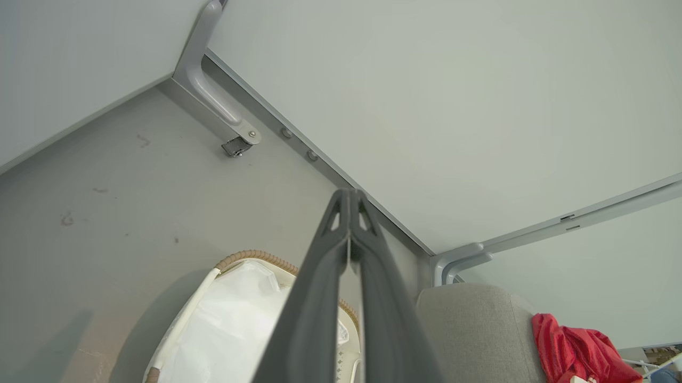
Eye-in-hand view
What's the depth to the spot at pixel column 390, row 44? roughly 510 millimeters
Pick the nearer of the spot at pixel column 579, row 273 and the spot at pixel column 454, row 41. the spot at pixel column 454, row 41
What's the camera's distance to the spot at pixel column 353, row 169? roughly 741 millimeters
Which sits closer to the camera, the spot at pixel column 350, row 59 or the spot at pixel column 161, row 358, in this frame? the spot at pixel column 161, row 358
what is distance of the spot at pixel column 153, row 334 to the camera roughly 372 millimeters
